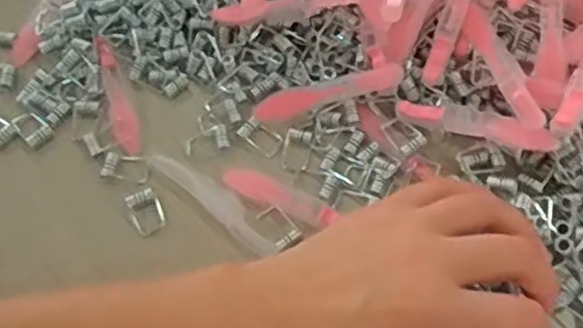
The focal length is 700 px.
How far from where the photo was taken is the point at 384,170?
14.07 inches

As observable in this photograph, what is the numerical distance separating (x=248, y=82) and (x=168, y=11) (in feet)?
0.222

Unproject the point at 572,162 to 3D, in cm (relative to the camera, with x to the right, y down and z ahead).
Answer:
(13.7, -0.1, 33.5)

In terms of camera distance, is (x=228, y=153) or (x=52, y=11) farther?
(x=52, y=11)

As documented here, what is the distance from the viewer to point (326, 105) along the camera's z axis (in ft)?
1.223

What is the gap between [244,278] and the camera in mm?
309

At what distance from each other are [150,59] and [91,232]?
0.103 m

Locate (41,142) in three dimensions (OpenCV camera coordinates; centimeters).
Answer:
(-13.7, -1.3, 39.2)

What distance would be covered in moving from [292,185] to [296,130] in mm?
30

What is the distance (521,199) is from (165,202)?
0.589 ft

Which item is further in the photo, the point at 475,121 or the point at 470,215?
the point at 475,121

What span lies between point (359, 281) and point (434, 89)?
0.407 feet

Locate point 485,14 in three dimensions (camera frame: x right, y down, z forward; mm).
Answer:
(101, -78, 354)

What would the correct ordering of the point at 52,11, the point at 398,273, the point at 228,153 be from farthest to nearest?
1. the point at 52,11
2. the point at 228,153
3. the point at 398,273

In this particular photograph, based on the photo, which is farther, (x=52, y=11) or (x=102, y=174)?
(x=52, y=11)

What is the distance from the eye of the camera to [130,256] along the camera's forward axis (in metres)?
0.364

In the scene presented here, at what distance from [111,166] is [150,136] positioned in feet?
0.088

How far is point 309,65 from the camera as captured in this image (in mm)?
384

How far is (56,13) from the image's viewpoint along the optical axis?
41.6 centimetres

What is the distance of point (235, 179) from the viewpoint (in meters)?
0.370

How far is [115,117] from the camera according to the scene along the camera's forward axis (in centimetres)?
38.9

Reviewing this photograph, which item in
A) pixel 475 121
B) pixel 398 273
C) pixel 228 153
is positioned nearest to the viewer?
pixel 398 273

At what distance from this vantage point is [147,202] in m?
0.369
